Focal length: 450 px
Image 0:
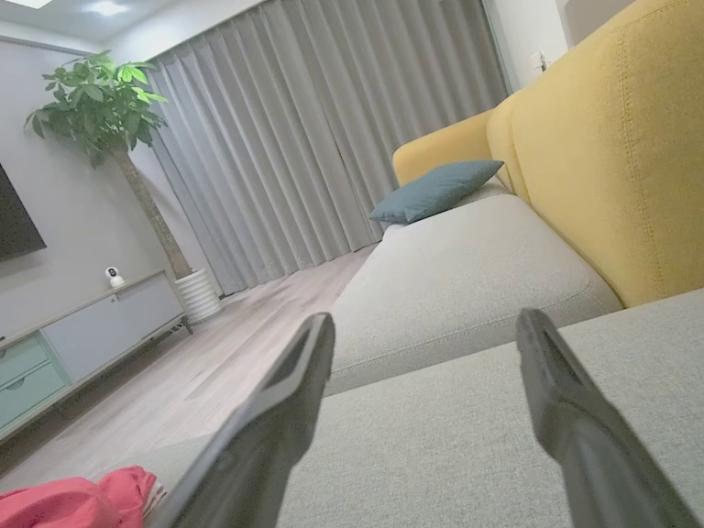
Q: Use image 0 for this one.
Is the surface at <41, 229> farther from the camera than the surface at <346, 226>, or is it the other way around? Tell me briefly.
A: Looks like the surface at <346, 226>.
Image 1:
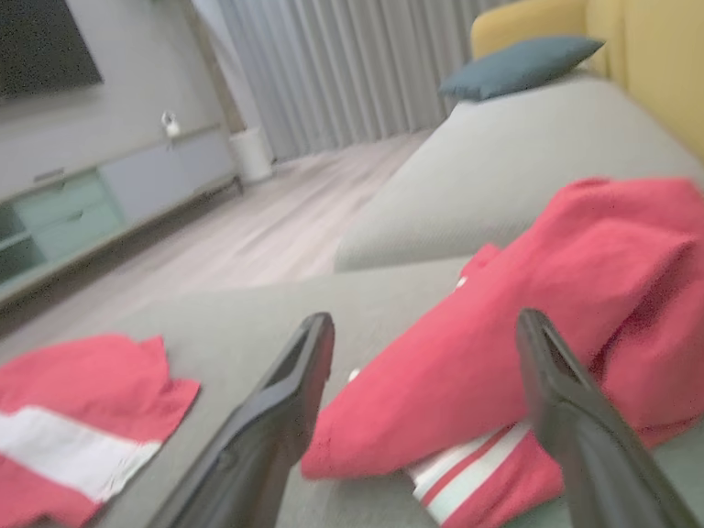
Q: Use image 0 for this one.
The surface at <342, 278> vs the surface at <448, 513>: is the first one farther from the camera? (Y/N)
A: Y
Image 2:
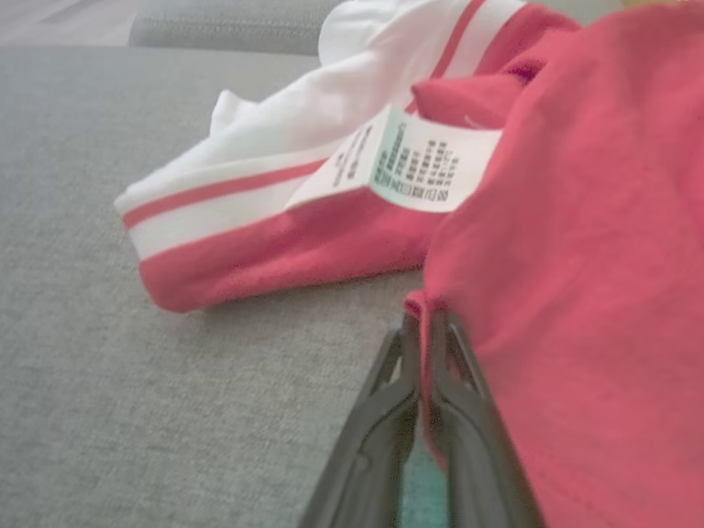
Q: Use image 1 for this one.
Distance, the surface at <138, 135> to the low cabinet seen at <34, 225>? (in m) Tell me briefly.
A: Somewhere around 1.16 meters.
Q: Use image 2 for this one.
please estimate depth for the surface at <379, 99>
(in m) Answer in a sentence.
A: That's 0.15 meters.
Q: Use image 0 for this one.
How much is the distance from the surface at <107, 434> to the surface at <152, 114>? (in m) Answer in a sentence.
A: I'd say 2.39 meters.
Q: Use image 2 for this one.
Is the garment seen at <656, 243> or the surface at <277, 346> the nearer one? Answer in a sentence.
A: That would be the garment seen at <656, 243>.
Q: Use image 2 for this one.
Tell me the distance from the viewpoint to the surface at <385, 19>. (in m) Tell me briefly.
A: Roughly 0.16 meters.
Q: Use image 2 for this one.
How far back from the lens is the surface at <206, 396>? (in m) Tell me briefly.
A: About 0.11 meters from the camera.
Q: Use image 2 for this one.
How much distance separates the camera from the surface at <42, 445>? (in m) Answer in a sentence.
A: I'd say 0.11 meters.
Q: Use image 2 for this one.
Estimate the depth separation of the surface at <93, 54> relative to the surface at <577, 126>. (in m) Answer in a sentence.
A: That's about 0.20 meters.
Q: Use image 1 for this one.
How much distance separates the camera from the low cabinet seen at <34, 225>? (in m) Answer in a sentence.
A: It's about 2.13 meters away.
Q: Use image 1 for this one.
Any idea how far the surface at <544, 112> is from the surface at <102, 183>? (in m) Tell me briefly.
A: Just about 2.18 meters.
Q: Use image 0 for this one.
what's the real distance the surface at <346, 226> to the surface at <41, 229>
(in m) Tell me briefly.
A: roughly 2.10 meters
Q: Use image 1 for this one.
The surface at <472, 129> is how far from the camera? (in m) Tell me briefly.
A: 1.08 meters or so.
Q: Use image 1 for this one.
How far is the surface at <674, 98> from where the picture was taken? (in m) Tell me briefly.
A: Approximately 0.77 meters.
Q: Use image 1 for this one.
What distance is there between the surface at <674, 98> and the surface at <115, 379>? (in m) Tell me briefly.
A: Around 0.95 meters.
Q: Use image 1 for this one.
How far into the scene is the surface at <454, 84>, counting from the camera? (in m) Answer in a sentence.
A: I'd say 1.74 meters.
